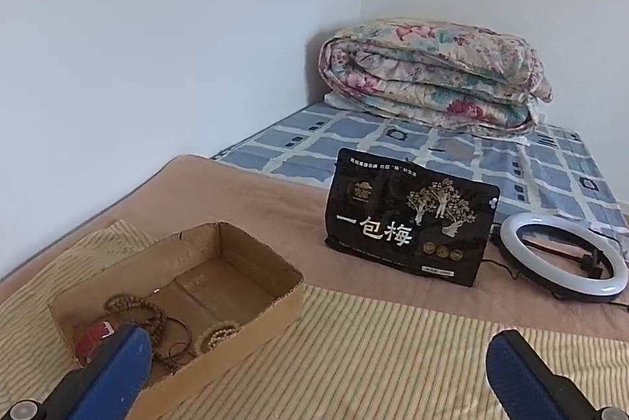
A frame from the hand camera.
Determine whether the black snack bag is narrower than 190 mm.
(A) No
(B) Yes
Answer: B
Is the cardboard box near column 211, row 275 nearer the camera than the floral quilt, or is it the reverse?
(A) the floral quilt
(B) the cardboard box
Answer: B
the depth at the black snack bag?
(A) 799 mm
(B) 557 mm
Answer: B
Longest side of the black snack bag — how long?
(A) 398 mm
(B) 234 mm
Answer: B
